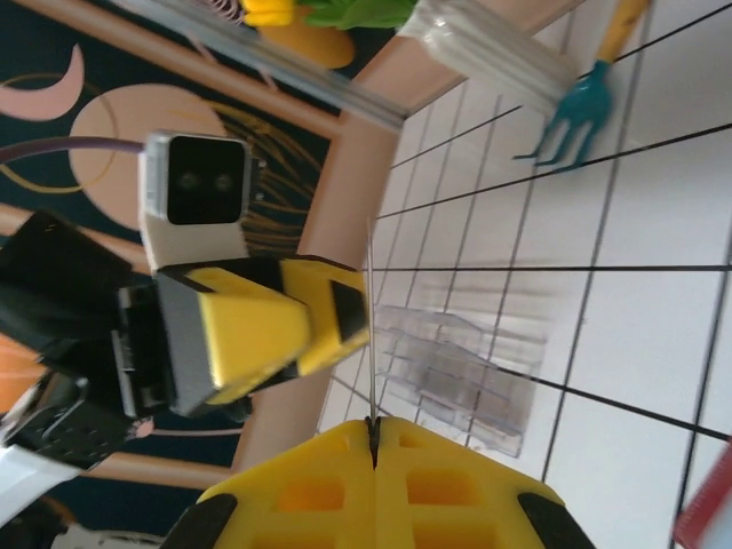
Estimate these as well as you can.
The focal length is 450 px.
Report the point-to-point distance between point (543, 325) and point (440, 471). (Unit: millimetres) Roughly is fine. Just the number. 359
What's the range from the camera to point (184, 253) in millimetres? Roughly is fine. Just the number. 218
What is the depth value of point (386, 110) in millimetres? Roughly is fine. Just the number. 895
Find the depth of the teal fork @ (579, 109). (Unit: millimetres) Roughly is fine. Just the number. 423
